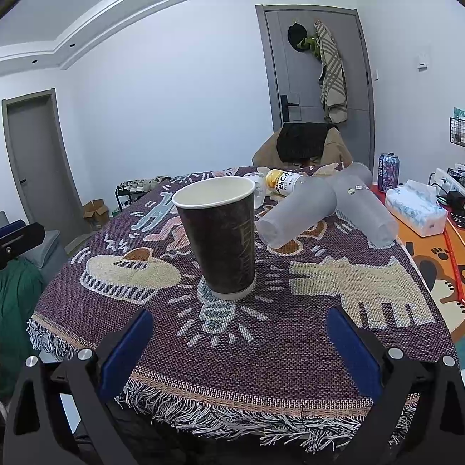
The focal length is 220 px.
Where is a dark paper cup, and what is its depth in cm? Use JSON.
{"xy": [216, 207], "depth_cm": 19.0}
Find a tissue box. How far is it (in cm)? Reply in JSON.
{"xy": [411, 202], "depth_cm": 34.6}
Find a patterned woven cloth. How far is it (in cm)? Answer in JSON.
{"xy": [256, 363], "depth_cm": 19.2}
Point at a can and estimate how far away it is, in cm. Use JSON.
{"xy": [389, 164], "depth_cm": 46.7}
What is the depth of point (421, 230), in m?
0.320
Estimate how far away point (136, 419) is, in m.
0.140
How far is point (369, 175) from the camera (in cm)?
45.5
